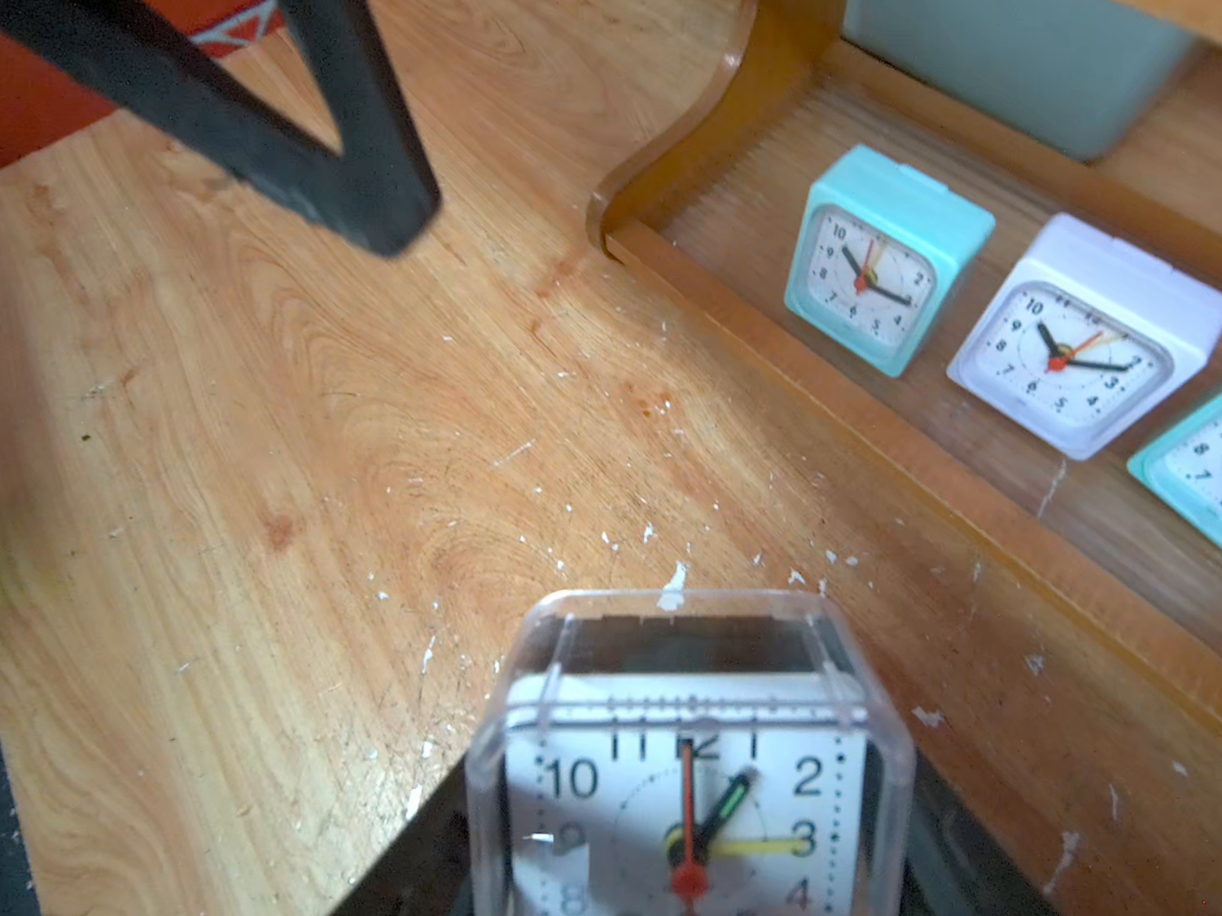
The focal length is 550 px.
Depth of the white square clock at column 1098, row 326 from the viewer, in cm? around 17.8 centimetres
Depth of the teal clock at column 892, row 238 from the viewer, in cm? around 19.1 centimetres
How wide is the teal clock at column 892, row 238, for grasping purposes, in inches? around 2.4 inches
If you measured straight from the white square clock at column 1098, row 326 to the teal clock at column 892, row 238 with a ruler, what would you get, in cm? around 7.1 centimetres
